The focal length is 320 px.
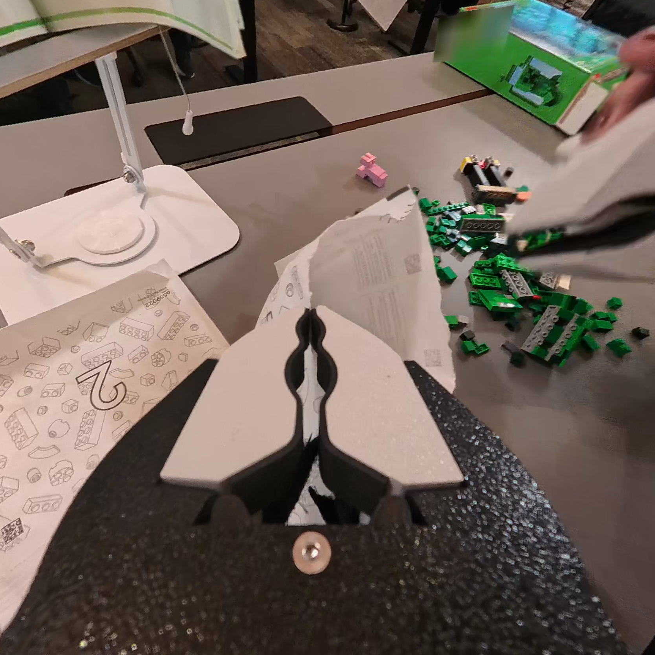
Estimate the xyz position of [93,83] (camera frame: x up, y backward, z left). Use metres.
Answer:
(1.359, -1.715, 1.313)

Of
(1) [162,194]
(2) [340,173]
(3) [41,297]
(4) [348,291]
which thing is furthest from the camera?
(2) [340,173]

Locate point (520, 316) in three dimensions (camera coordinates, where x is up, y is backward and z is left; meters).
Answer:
(0.011, -0.348, -0.202)

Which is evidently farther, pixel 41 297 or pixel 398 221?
pixel 41 297

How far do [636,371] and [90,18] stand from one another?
516 mm

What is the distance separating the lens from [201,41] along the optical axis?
208.0cm

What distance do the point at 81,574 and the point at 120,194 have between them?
40.8 cm

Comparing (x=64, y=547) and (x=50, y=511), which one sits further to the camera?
(x=50, y=511)

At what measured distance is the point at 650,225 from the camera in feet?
0.412

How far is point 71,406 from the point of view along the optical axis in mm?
232

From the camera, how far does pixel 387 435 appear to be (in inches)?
2.90

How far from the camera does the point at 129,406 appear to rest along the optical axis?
9.44 inches

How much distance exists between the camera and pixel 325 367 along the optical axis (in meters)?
0.100

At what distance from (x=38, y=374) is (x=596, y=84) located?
788 mm

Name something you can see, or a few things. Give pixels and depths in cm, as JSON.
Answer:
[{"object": "white paper bag", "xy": [380, 272], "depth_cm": 15.6}, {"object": "stand", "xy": [106, 236], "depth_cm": 31.1}, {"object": "dark little build", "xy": [486, 183], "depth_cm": 43.3}, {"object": "green box", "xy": [536, 72], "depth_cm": 55.1}, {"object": "table", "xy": [544, 465], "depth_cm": 26.9}]

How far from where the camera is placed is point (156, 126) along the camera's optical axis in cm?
43.2

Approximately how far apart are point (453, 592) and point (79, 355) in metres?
0.304

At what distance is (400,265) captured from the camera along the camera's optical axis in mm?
159
